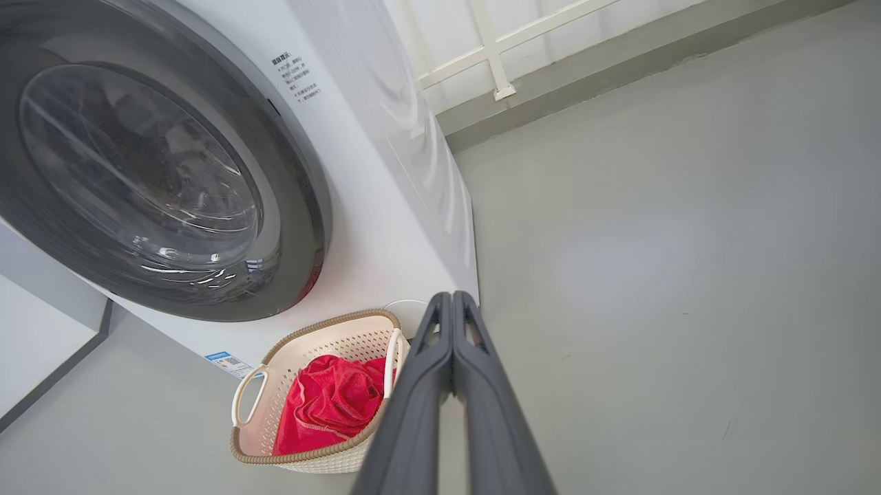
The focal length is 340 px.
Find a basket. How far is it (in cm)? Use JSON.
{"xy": [359, 335], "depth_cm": 64.8}
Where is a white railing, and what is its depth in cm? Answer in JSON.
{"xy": [487, 52], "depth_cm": 117.9}
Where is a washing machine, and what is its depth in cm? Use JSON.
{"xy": [255, 221], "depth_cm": 49.4}
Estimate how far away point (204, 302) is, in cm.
56.0
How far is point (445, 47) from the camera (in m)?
1.211
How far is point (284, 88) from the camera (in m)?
0.368
